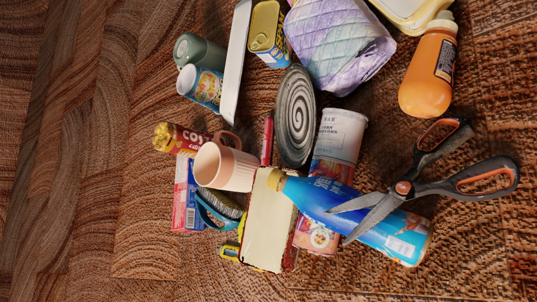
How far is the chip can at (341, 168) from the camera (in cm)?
58.7
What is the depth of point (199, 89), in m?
0.80
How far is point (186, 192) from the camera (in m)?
0.83
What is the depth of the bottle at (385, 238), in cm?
51.0
